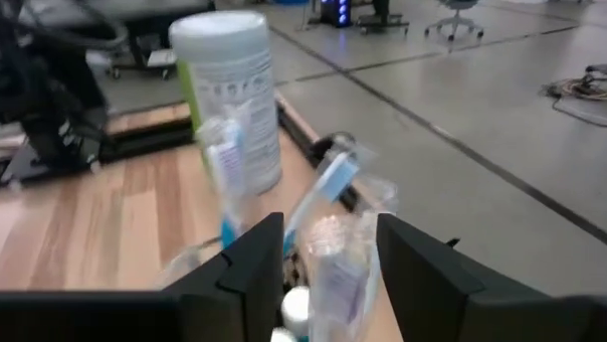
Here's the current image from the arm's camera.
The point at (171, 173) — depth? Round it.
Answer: 49 centimeters
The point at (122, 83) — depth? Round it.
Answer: 300 centimeters
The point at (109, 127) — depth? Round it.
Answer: 60 centimeters
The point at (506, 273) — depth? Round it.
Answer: 132 centimeters
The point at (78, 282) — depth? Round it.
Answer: 34 centimeters
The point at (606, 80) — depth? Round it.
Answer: 269 centimeters
